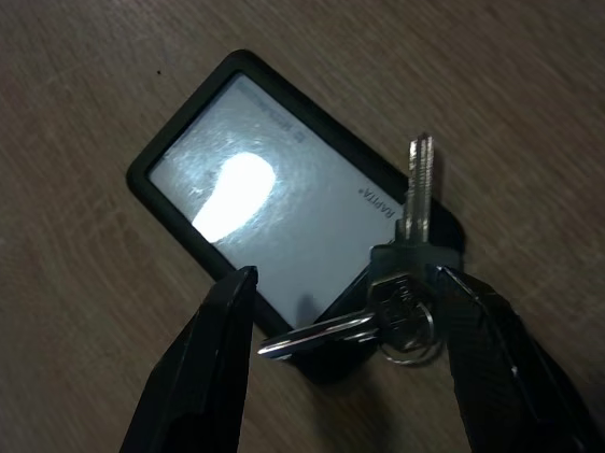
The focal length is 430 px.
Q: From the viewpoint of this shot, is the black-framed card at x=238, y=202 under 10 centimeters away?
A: No
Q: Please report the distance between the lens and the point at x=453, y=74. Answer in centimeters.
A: It's about 13.9 centimeters away.
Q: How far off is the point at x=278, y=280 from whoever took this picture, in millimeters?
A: 143 millimeters from the camera.
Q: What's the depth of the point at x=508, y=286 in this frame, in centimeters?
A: Depth: 12.5 centimeters.
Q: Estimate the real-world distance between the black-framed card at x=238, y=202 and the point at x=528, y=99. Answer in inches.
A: That's roughly 3.9 inches.
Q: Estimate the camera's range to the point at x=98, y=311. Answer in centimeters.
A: About 16.4 centimeters from the camera.
